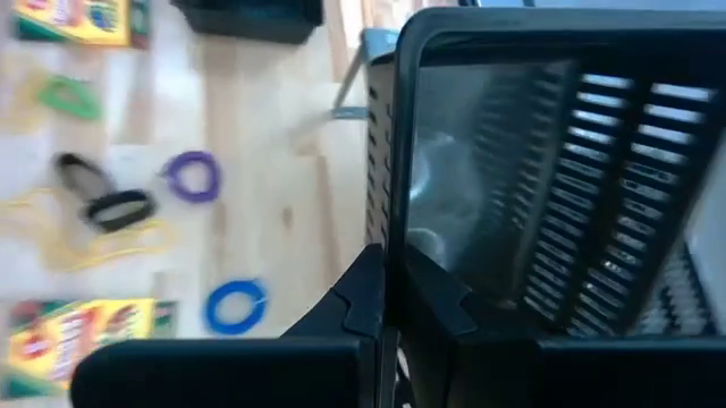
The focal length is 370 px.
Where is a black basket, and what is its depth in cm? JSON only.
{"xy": [270, 20], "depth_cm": 39.7}
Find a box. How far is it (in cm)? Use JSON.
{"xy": [109, 23], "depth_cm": 37.8}
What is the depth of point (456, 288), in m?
0.08
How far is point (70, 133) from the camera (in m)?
0.35
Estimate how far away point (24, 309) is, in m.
0.30
